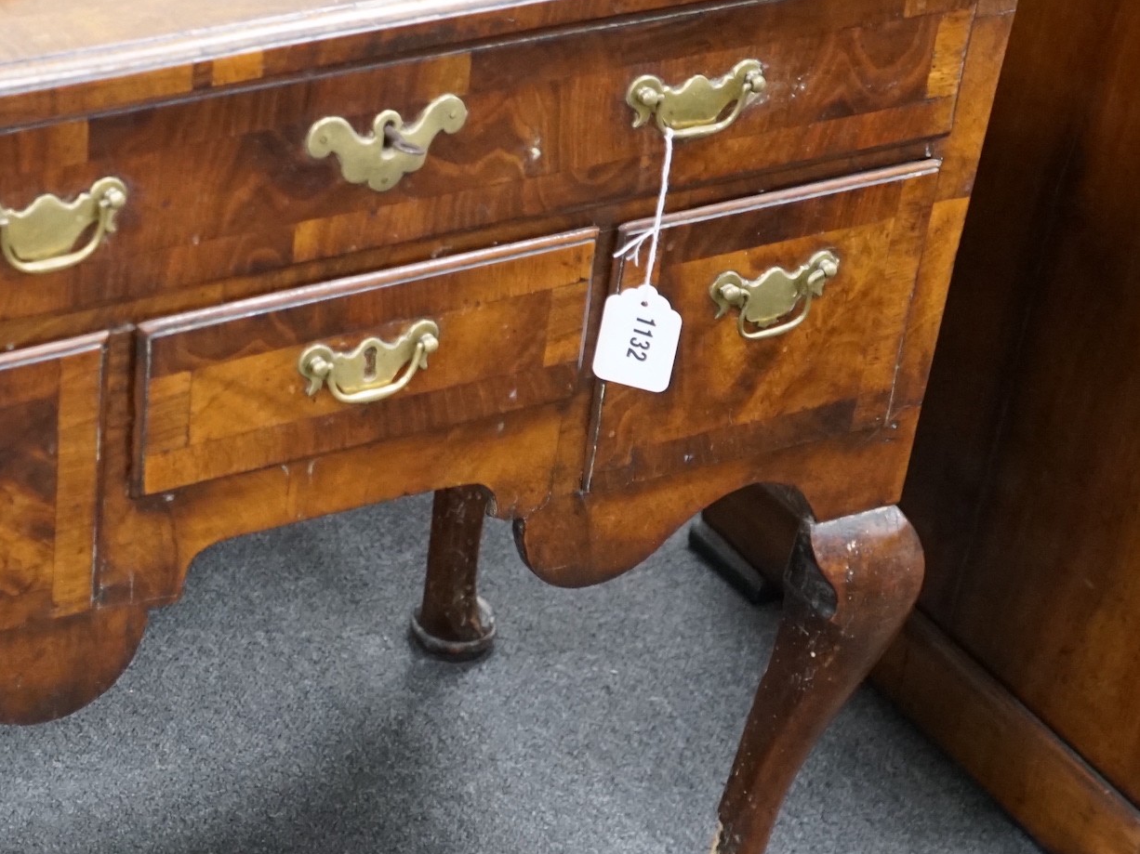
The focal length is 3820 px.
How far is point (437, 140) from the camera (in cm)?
186.2
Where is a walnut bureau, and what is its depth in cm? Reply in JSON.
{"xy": [140, 209], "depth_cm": 181.3}
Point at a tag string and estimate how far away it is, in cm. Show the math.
Position in the image: (654, 225)
Opposite edges: (643, 287), (671, 131)
Apparent size = √((671 - 643)² + (287 - 131)²) = 158 px
Physical size ≈ 8.1 cm
Depth = focal length × physical size / apparent size = 3820 × 8.1 / 158 = 195.8 cm
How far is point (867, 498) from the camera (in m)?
2.148
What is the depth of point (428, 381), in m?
1.944
